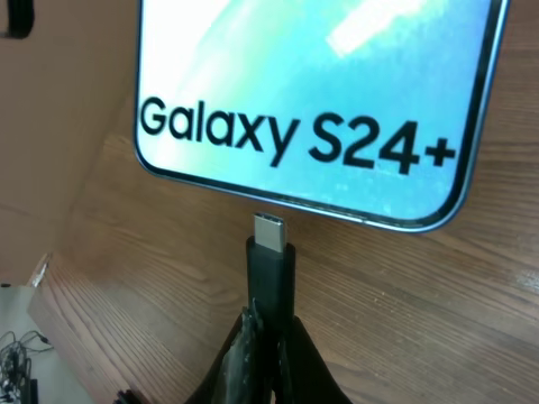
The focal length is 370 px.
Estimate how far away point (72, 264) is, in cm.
74.1
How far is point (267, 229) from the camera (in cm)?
8.4
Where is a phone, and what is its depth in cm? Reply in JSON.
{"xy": [311, 99], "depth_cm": 7.0}
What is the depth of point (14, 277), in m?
0.772
